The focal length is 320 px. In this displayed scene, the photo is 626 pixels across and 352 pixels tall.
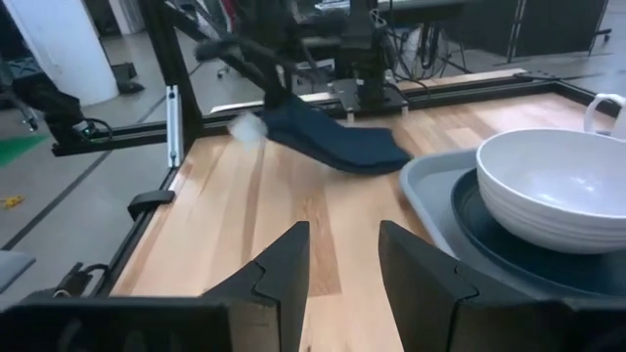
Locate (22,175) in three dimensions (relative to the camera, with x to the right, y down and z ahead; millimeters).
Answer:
(-2441, -18, 2635)

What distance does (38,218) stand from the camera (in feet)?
6.791

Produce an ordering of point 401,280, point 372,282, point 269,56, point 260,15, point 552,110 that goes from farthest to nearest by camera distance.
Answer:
point 552,110 > point 269,56 > point 260,15 > point 372,282 > point 401,280

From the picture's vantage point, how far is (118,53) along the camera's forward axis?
183.51 inches

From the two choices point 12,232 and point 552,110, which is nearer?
point 552,110

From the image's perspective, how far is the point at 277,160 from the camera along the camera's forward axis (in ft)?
1.687

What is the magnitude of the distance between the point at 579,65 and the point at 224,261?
4427 mm

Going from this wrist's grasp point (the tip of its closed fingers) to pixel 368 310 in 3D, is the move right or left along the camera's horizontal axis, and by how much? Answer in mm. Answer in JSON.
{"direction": "right", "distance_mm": 36}

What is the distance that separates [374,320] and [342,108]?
44.5 cm

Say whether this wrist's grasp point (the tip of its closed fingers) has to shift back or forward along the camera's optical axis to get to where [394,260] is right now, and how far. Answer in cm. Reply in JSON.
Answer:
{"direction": "back", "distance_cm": 2.0}

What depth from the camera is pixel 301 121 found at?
0.422 metres

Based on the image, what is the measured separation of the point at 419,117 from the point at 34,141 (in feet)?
13.524

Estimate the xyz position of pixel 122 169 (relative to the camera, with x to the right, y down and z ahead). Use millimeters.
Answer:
(-1541, -64, 2538)

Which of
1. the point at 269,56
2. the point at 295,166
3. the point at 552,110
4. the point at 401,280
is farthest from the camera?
the point at 552,110

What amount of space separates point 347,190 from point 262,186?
12.3 cm

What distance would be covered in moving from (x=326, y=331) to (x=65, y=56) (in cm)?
443.3

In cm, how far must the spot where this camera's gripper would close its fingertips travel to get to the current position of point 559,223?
22.1

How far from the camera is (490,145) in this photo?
1.073 feet

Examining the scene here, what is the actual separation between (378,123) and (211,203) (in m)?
0.332

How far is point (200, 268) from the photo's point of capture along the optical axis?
0.334m

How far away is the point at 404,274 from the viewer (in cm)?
8.2

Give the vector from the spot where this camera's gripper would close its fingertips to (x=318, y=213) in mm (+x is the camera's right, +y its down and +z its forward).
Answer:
(-6, 26, 282)

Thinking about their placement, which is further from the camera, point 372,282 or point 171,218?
point 171,218

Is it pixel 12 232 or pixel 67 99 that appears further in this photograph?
pixel 12 232

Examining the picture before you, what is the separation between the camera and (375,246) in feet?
1.097

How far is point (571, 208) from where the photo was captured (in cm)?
31.8

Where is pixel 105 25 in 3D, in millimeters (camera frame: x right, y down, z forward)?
(-3060, -2217, 4597)
